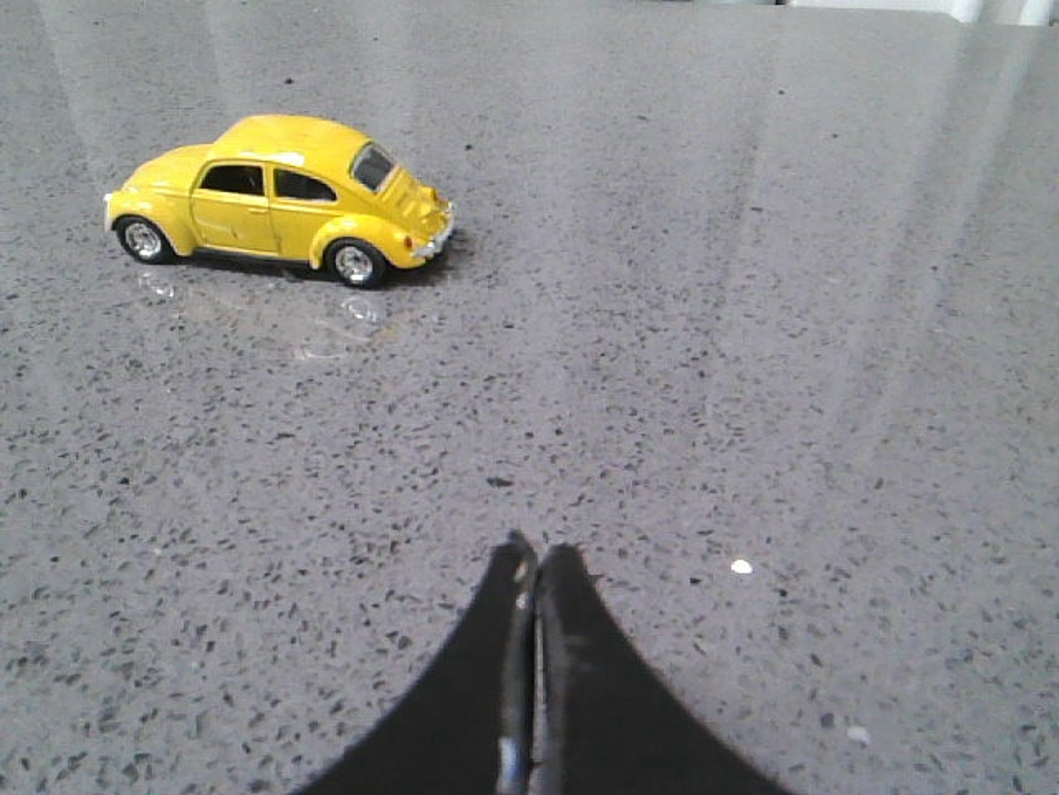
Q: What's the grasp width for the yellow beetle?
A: 1.8 inches.
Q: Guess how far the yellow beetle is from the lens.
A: 9.7 inches.
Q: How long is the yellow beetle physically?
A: 4.0 inches.
